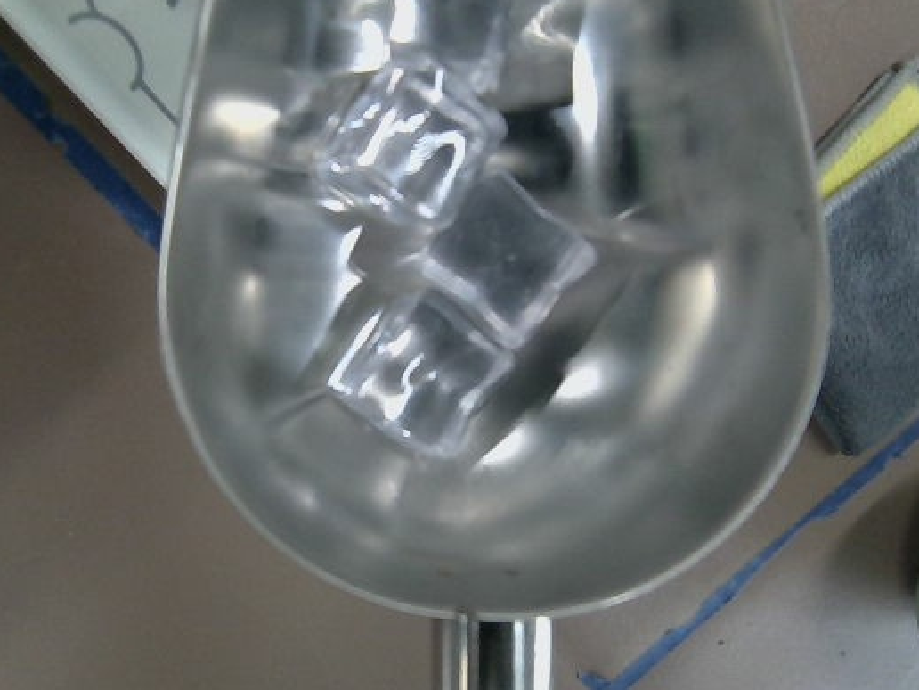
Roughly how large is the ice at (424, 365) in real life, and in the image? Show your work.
Actual span: about 2.3 cm
Endpoints: (382, 430), (460, 312)
Apparent span = sqrt((460 - 382)^2 + (430 - 312)^2) = 141 px
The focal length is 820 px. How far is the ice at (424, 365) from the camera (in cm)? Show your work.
Depth = focal length * actual span / apparent span = 820 * 2.3 / 141 = 13.4 cm
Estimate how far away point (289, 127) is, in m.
0.138
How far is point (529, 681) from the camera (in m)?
0.114
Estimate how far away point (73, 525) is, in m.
0.314
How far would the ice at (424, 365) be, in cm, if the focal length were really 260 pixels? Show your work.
Depth = focal length * actual span / apparent span = 260 * 2.3 / 141 = 4.2 cm
